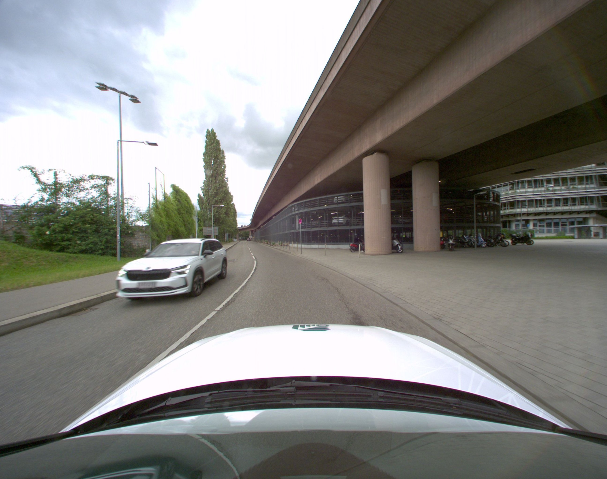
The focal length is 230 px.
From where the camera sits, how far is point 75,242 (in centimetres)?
1462

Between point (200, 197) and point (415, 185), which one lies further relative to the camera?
point (200, 197)

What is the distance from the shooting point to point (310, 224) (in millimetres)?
29635

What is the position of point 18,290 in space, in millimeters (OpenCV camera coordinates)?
(-8330, 1479, 6530)

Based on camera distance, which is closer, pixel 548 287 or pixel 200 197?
pixel 548 287

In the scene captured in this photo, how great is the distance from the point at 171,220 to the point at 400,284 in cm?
2418

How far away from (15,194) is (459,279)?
78.7ft

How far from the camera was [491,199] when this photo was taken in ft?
85.7

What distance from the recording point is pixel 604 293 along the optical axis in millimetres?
4681

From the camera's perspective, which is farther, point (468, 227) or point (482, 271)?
point (468, 227)

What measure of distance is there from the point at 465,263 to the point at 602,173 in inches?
2519

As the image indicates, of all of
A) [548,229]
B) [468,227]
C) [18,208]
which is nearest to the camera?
[18,208]

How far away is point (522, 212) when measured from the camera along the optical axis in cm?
4769

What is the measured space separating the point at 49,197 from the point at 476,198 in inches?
1445

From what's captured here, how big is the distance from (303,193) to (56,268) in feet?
85.5

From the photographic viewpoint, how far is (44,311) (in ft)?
15.6

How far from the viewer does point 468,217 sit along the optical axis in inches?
964

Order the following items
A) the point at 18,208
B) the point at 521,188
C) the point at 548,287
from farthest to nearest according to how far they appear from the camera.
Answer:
the point at 521,188
the point at 18,208
the point at 548,287

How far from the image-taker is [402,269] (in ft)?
30.0

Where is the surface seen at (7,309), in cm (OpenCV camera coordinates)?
(-631, 149, 477)

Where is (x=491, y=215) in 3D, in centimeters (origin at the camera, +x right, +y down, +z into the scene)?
(2120, -259, 2613)

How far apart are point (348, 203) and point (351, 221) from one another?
3.60 meters

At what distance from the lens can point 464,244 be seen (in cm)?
2197
